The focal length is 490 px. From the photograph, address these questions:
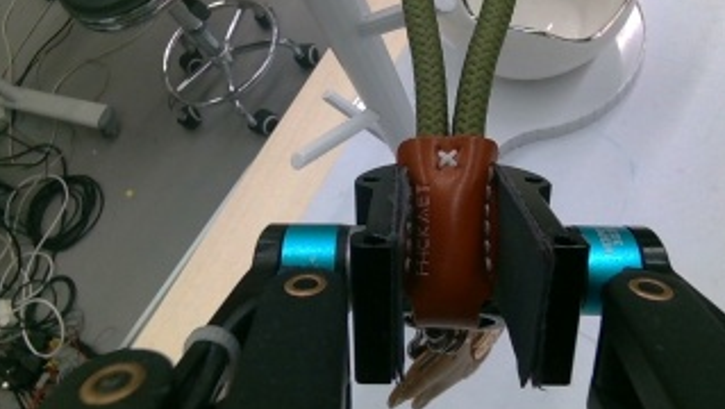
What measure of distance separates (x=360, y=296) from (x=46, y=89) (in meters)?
1.86

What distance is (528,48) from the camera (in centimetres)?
28.6

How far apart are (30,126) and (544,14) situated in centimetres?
166.0

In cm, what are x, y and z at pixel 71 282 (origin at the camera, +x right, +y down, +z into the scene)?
(-71.5, 19.2, 127.3)

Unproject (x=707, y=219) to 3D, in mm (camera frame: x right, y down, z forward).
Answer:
(213, 9, 287)

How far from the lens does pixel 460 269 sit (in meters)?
0.09

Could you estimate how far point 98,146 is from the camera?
1427mm

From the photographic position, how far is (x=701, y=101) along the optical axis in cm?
31.5

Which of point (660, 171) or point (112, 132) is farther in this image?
point (112, 132)

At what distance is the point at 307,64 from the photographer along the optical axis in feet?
4.16

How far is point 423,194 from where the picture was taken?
0.10 meters

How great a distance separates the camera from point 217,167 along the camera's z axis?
1.26 meters

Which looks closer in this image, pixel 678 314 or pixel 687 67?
pixel 678 314

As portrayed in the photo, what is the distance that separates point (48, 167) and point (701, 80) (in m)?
1.59

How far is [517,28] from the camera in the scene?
274 millimetres

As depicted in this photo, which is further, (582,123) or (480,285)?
(582,123)

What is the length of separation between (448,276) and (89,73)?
1.76m
